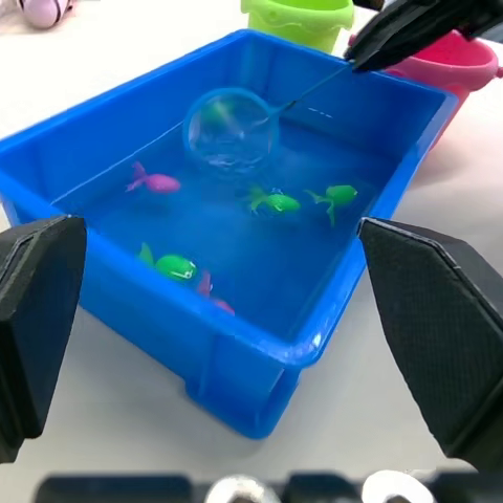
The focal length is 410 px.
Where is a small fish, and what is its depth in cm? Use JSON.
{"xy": [162, 183], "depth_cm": 29.1}
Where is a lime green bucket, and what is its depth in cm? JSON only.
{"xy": [311, 23], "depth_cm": 38.5}
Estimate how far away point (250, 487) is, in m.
0.049
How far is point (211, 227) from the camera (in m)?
0.273
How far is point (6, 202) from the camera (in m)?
0.202
